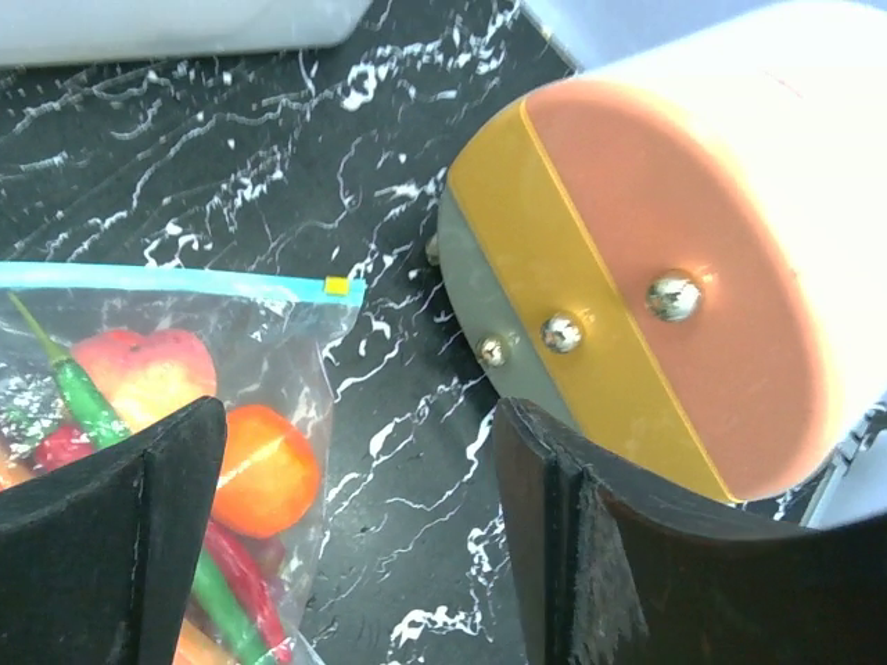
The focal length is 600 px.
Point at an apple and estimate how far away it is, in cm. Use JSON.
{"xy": [151, 370], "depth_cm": 30.8}
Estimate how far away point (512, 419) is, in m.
0.152
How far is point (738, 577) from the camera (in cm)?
6.0
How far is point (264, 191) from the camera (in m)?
0.412
